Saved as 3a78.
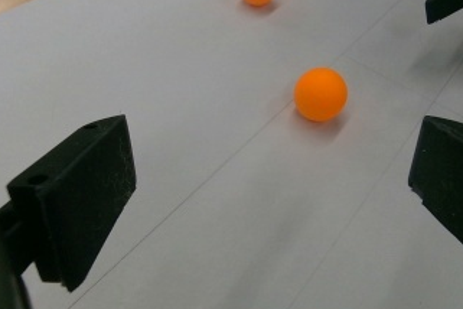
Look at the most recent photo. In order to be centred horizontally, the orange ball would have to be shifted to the left.
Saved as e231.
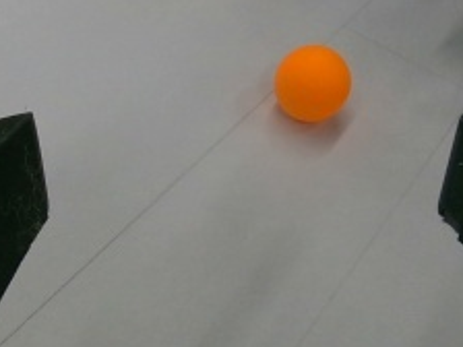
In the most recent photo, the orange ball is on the right.
